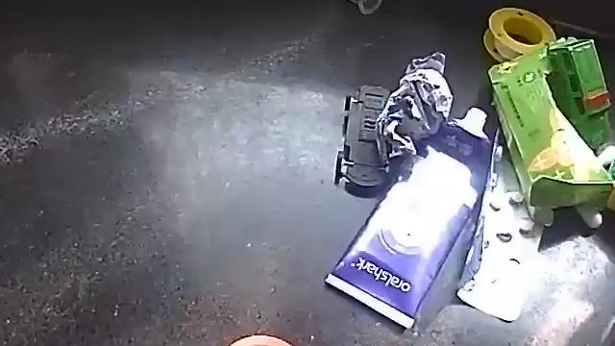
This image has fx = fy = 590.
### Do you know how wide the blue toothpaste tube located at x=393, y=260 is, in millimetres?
Maybe 50 mm.

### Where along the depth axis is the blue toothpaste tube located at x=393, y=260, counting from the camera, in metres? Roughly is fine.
About 0.34 m.

